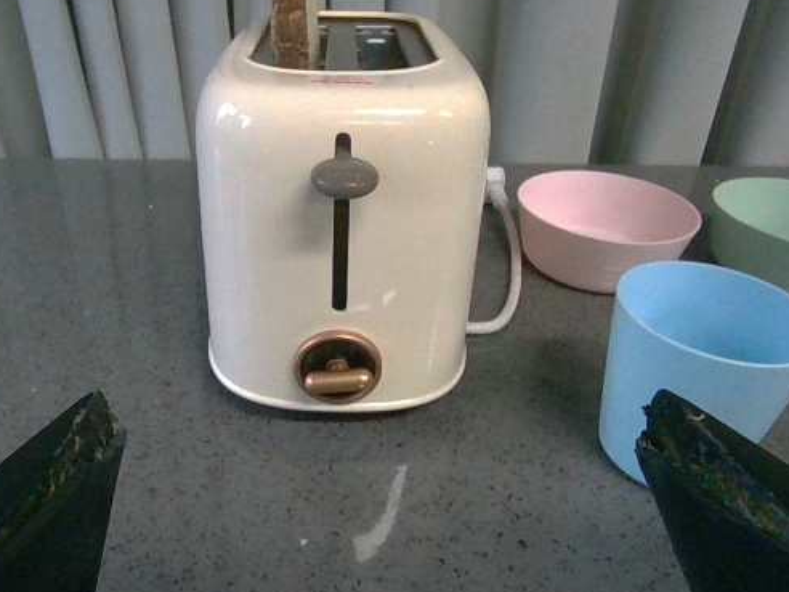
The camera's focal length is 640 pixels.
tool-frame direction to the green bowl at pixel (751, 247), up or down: down
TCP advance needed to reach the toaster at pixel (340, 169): 14.2 cm
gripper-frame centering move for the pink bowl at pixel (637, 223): 23.3 cm to the right, 13.9 cm down
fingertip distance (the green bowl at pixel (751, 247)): 42.3 cm
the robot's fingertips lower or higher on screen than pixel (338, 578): higher
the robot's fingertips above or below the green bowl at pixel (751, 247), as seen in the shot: below
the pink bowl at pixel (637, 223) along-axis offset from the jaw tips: 34.5 cm
